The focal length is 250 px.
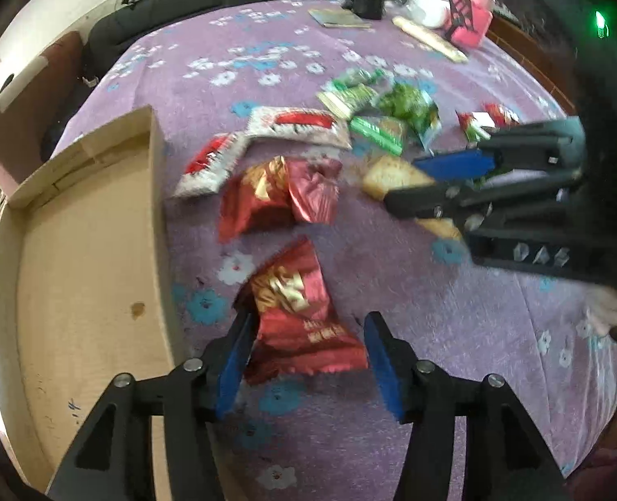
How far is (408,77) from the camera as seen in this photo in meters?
0.211

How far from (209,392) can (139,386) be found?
27mm

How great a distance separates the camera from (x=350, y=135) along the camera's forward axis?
0.562 ft

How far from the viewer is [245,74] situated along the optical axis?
20.4 cm

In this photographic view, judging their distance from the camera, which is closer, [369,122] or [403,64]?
[369,122]

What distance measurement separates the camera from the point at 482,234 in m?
0.069

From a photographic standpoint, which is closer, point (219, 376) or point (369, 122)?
point (219, 376)

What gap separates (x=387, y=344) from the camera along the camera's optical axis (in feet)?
0.277

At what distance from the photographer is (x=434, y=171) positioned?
0.460 ft

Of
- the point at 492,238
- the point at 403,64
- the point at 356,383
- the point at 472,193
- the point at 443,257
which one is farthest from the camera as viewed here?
the point at 403,64

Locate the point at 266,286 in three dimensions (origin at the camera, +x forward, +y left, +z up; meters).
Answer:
(0.100, 0.017, -0.015)

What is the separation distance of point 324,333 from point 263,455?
0.252 feet

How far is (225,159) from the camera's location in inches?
5.72

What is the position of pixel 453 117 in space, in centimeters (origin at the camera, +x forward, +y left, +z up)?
(19.0, -14.1, 13.0)

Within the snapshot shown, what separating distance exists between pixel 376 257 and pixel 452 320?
59 millimetres

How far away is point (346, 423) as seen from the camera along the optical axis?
102mm

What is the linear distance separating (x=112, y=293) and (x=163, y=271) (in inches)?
2.07

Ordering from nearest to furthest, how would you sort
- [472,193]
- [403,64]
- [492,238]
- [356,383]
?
1. [492,238]
2. [472,193]
3. [356,383]
4. [403,64]

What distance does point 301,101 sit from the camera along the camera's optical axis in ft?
0.611

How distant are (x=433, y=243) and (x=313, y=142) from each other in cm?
10.5

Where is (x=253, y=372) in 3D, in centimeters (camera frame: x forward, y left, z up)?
(9.3, 2.3, -5.0)

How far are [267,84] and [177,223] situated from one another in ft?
0.509

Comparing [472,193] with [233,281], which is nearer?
[472,193]
